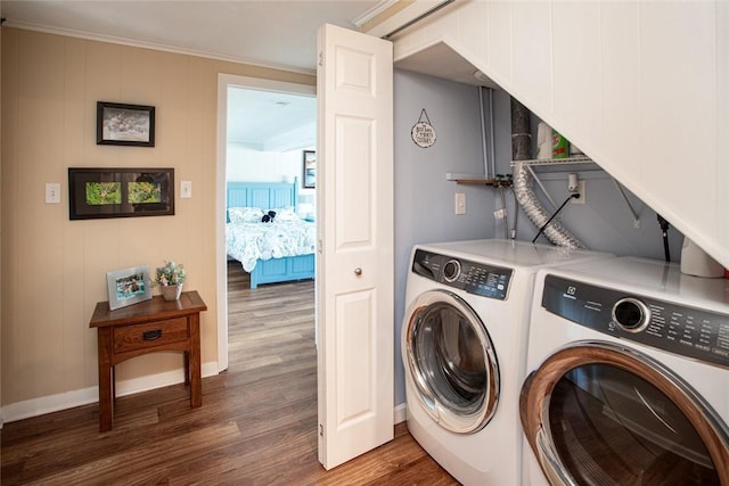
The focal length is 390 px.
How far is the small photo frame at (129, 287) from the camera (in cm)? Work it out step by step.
Edges: (107, 291), (151, 282)
True size ≈ 27.8 cm
Size in pixels = sqrt((151 - 107)^2 + (291 - 282)^2) = 45 px
Depth = focal length * true size / size in pixels = 390 * 27.8 / 45 = 240.9 cm
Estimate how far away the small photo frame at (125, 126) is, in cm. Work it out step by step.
Edges: (96, 123), (155, 123)
True size ≈ 37.0 cm
Size in pixels = 155 - 96 = 59 px
Depth = focal length * true size / size in pixels = 390 * 37.0 / 59 = 244.6 cm
